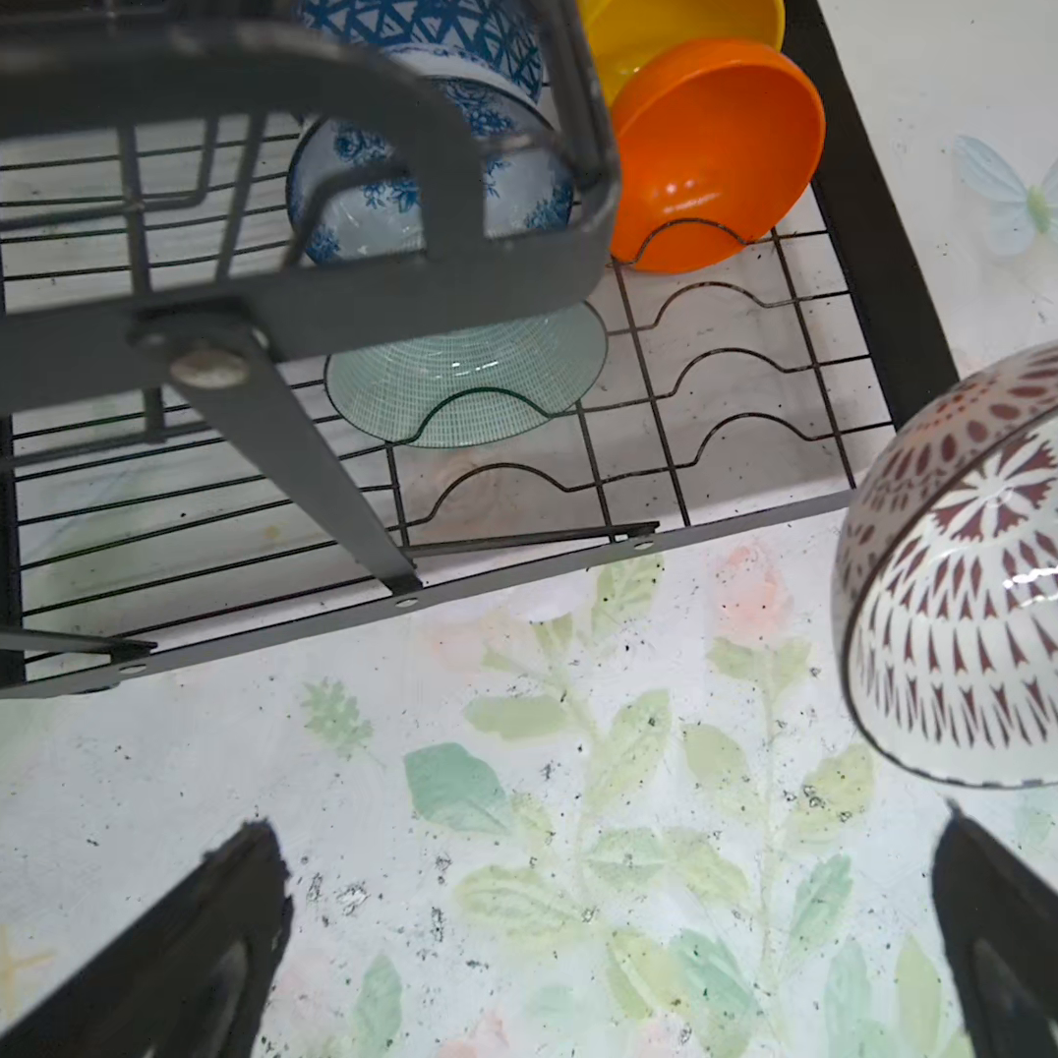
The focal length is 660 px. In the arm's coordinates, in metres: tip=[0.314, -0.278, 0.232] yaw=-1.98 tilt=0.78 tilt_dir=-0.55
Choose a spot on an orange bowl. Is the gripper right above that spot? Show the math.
Orange bowl: at (718, 116)
Where the gripper would land: (536, 758)
Gap right in the picture ≈ 0.074 m
Gap up in the picture ≈ 0.272 m
Picture right, in the arm's axes = (cos(yaw), sin(yaw)) = (cos(-1.98), sin(-1.98)) = (-0.398, -0.917)
Picture up, in the arm's axes = (-sin(yaw), cos(yaw)) = (0.917, -0.398)
Move = gap right × picture right + gap up × picture up = 0.074 × (-0.398, -0.917) + 0.272 × (0.917, -0.398) = (0.220, -0.176) m
New position = tip + move = (0.314, -0.278) + (0.220, -0.176) = (0.534, -0.454) m
Distance to move = √(0.220² + (-0.176)²) = 0.282 m
Lined up (within 0.02 m)? 0.282 ≥ 0.02, so no
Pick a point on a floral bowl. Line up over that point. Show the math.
Floral bowl: at (1039, 652)
Where the gripper would land: (536, 758)
Gap right in the picture ≈ 0.132 m
Gap up in the picture ≈ 0.033 m
Picture right, in the arm's axes = (cos(yaw), sin(yaw)) = (cos(-1.98), sin(-1.98)) = (-0.398, -0.917)
Picture up, in the arm's axes = (-sin(yaw), cos(yaw)) = (0.917, -0.398)
Move = gap right × picture right + gap up × picture up = 0.132 × (-0.398, -0.917) + 0.033 × (0.917, -0.398) = (-0.022, -0.134) m
New position = tip + move = (0.314, -0.278) + (-0.022, -0.134) = (0.292, -0.412) m
Distance to move = √((-0.022)² + (-0.134)²) = 0.136 m
Lined up before the move (within 0.02 m)? 0.136 ≥ 0.02, so no
